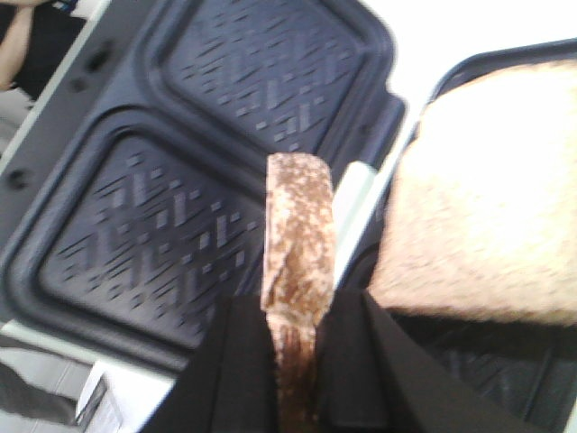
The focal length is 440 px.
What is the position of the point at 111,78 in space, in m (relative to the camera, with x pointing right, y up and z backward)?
(-0.088, 0.064, -0.226)

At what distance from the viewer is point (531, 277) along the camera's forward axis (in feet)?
0.563

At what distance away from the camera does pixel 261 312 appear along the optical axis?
0.100 meters

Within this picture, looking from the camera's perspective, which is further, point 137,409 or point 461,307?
point 137,409

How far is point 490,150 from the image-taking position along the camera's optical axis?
21.7 cm

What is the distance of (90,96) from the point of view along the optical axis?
0.730ft

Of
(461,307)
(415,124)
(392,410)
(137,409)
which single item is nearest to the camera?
(392,410)

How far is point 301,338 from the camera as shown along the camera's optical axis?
9.4 centimetres

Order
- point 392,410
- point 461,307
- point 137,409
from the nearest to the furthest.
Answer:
point 392,410 → point 461,307 → point 137,409

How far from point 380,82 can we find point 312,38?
0.053 meters

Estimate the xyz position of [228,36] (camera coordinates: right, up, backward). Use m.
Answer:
(-0.033, 0.097, -0.254)

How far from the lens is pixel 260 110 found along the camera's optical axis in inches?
10.41

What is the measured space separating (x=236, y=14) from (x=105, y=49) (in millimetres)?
76

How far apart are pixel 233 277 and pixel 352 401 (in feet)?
0.630

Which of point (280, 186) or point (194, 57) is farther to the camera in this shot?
point (194, 57)

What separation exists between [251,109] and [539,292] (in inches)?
6.85

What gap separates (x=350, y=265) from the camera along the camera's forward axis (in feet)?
0.888

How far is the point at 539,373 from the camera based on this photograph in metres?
0.168

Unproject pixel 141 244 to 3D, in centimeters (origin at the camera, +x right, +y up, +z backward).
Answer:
(-7.9, -2.1, -24.2)

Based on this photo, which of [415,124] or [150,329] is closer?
[150,329]

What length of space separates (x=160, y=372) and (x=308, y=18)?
224 millimetres

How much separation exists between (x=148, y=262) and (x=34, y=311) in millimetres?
58

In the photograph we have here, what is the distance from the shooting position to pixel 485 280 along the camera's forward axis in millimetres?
186
